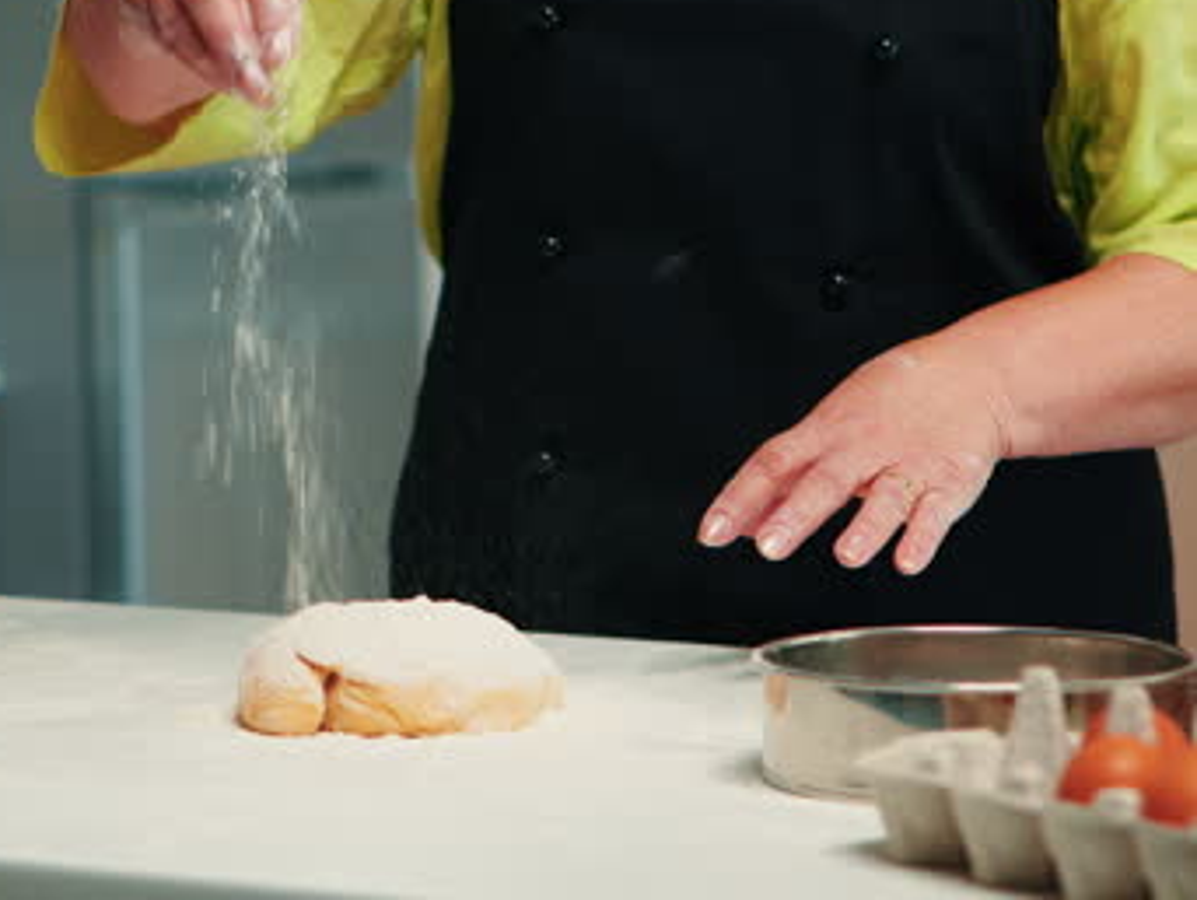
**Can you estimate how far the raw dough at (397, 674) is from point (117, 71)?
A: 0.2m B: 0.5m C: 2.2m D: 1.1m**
B

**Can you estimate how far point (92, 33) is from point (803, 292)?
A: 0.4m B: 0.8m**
A

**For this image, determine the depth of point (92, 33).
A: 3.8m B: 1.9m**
B

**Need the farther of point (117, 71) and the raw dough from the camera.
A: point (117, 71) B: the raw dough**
A

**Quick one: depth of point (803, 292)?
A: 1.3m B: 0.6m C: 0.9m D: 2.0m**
D

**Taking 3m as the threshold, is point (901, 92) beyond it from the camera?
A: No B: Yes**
A

